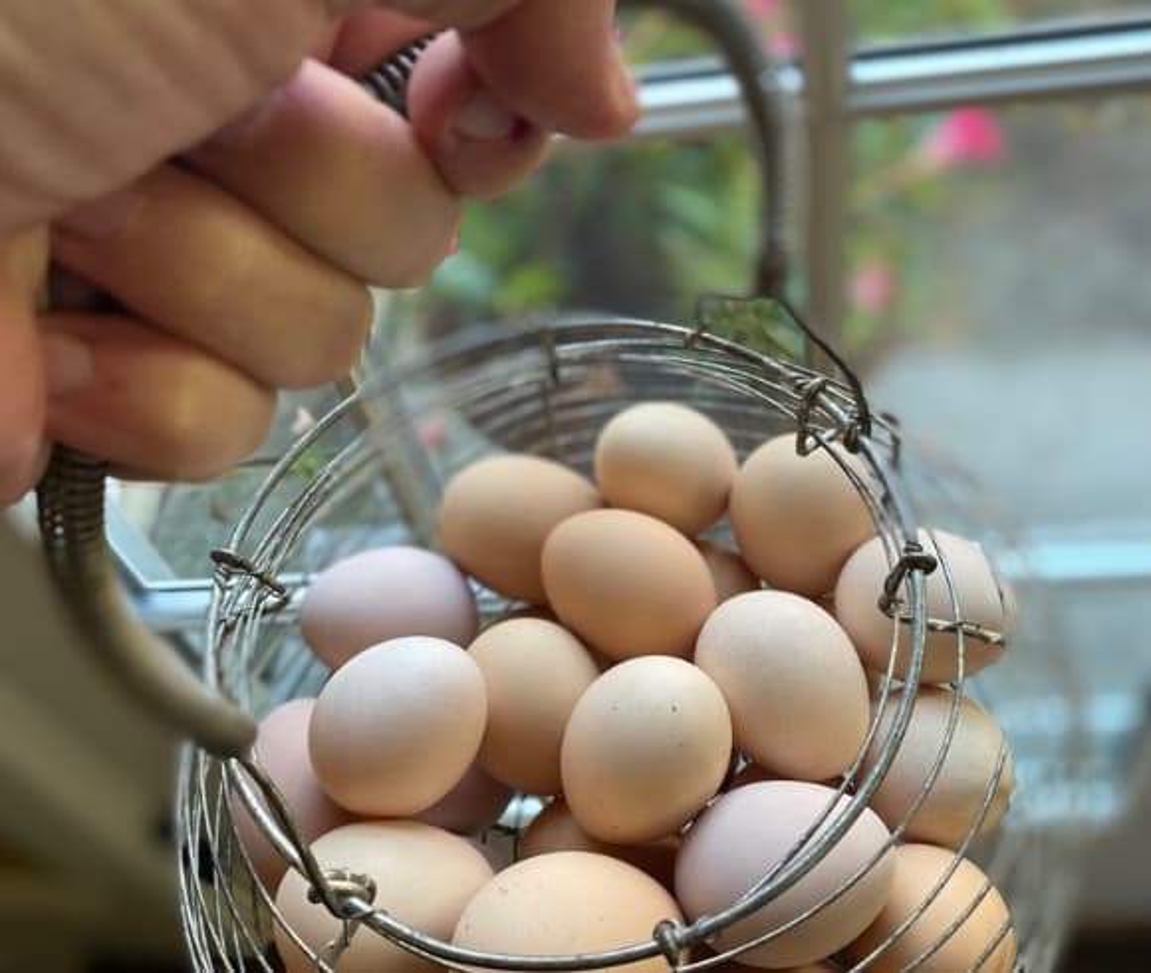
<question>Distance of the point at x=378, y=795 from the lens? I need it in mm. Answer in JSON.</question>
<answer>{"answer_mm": 516}</answer>
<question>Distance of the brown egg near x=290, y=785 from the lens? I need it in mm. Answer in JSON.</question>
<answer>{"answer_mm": 533}</answer>
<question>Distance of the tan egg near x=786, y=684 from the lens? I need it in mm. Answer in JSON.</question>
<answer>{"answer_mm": 516}</answer>
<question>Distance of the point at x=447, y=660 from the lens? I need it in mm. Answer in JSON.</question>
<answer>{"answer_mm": 524}</answer>
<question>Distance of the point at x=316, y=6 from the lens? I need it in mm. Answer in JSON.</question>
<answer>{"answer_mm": 410}</answer>
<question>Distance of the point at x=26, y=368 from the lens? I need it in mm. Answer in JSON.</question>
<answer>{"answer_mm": 418}</answer>
